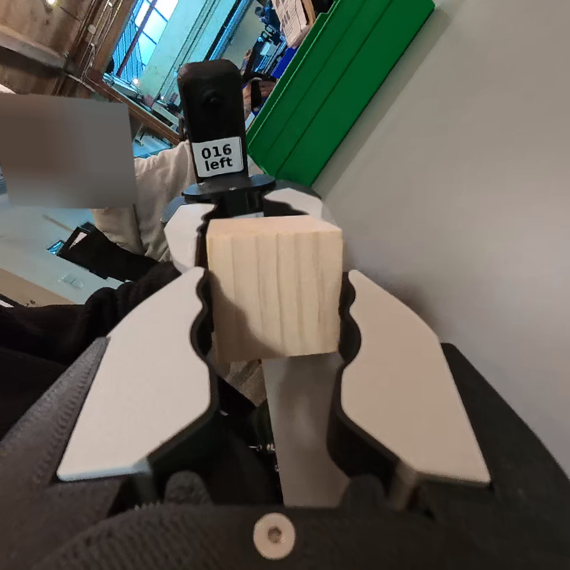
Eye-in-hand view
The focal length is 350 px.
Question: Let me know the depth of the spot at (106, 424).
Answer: That's 69 mm.

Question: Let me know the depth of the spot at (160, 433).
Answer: That's 67 mm.

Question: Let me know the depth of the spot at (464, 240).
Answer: That's 199 mm.

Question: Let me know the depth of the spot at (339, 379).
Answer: That's 82 mm.

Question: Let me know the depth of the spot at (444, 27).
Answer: That's 391 mm.

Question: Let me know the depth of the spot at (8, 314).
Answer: That's 375 mm.

